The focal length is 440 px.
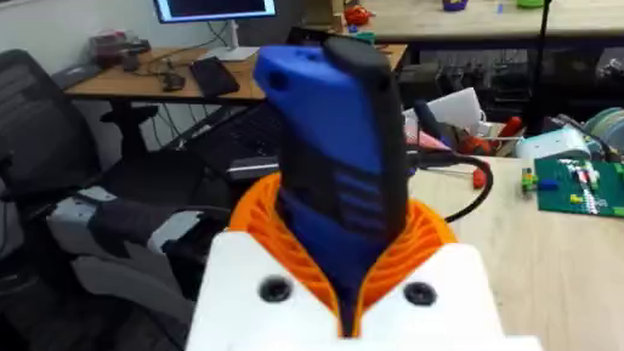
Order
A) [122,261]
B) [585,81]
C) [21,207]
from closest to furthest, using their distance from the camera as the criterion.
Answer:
[122,261], [21,207], [585,81]

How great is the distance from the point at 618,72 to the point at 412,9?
118.1 cm

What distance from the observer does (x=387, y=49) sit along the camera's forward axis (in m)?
1.911

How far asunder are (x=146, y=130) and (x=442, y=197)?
2.508m

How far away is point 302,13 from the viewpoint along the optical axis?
2371 millimetres

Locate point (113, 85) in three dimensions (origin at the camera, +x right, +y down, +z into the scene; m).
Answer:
(-0.832, -0.378, 1.905)

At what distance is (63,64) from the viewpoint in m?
2.284

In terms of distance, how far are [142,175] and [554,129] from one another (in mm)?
1529

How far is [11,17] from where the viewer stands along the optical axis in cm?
206.7

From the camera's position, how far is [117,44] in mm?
2246

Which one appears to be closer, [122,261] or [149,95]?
[122,261]

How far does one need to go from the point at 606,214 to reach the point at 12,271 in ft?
7.936

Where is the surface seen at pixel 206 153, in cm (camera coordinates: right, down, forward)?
(-24.9, -5.2, 107.3)

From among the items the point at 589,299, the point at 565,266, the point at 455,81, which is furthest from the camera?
the point at 455,81

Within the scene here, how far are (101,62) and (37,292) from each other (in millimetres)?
1122

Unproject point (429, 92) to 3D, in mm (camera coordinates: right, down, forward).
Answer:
(728, -513, 2723)

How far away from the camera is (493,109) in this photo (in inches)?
99.66

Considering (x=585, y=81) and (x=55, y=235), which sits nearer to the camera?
(x=55, y=235)

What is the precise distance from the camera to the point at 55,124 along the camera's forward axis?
1772 millimetres

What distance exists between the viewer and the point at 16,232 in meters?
2.168

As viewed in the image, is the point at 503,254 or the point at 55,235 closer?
the point at 55,235

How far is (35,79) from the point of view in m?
1.754

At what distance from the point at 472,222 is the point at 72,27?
2.359m
